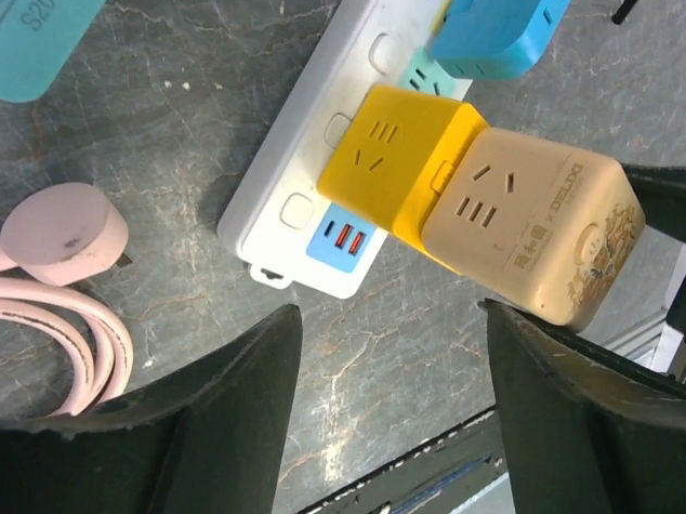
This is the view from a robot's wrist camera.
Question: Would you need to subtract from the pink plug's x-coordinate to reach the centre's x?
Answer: no

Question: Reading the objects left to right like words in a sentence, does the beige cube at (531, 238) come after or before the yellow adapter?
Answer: after

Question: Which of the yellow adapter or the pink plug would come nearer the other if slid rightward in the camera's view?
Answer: the pink plug

